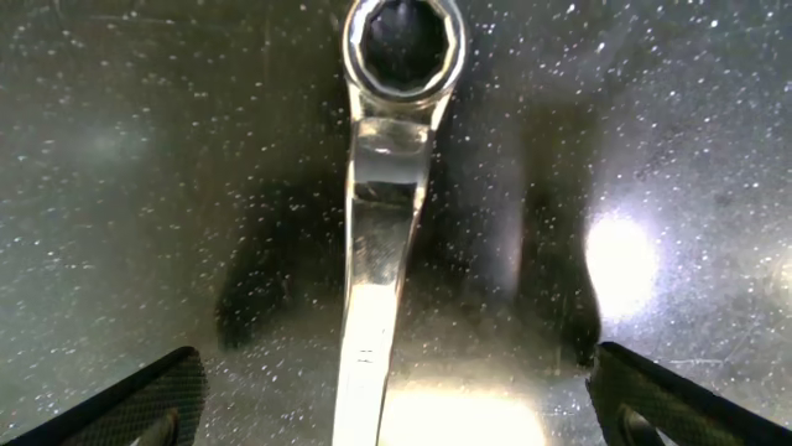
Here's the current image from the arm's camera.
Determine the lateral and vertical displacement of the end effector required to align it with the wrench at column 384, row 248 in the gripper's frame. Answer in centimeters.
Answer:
left by 0.1 cm, up by 3.2 cm
